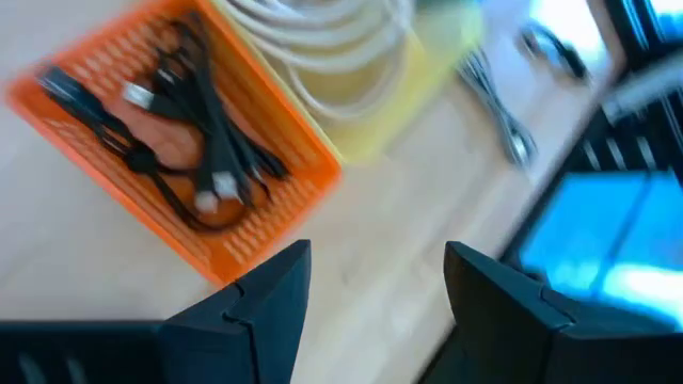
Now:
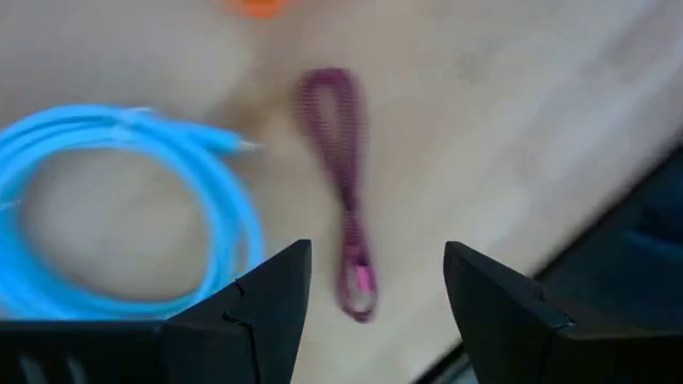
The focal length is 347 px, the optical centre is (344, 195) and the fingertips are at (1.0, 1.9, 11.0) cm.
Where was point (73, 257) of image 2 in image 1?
out of view
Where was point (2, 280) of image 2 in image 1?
out of view
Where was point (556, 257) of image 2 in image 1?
[420, 380]
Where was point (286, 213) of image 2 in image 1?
out of view
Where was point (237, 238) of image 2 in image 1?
out of view
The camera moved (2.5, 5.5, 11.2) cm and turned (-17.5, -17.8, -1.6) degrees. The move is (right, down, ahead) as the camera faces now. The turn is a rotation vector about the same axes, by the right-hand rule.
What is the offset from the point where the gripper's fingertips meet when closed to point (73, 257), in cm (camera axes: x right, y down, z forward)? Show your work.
In image 1: out of view, so can't triangulate
Estimated depth ≈ 19.3 cm
Right of the camera ≈ -15.4 cm
Down from the camera ≈ 3.5 cm
Offset = (right, down, depth) − fingertips = (-15.4, 3.5, 19.3) − (1.0, 1.9, 11.0) = (-16.4, 1.6, 8.3) cm
If I closed now, would that point be between the fingertips? no
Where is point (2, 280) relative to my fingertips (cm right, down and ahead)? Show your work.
In image 1: out of view, so can't triangulate
Estimated depth ≈ 17.5 cm
Right of the camera ≈ -17.5 cm
Down from the camera ≈ 4.3 cm
Offset = (right, down, depth) − fingertips = (-17.5, 4.3, 17.5) − (1.0, 1.9, 11.0) = (-18.5, 2.4, 6.5) cm
If I closed now, would that point be between the fingertips? no
